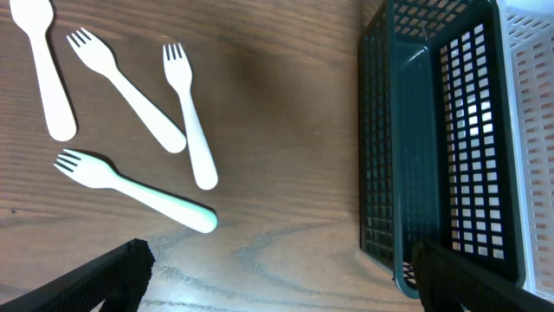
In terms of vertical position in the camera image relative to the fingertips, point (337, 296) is further down.
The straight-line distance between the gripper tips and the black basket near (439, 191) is 30.1 cm.
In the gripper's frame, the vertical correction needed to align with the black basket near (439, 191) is 10.9 cm down.
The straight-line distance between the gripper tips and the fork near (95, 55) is 28.6 cm.
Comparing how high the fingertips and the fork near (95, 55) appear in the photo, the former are lower.
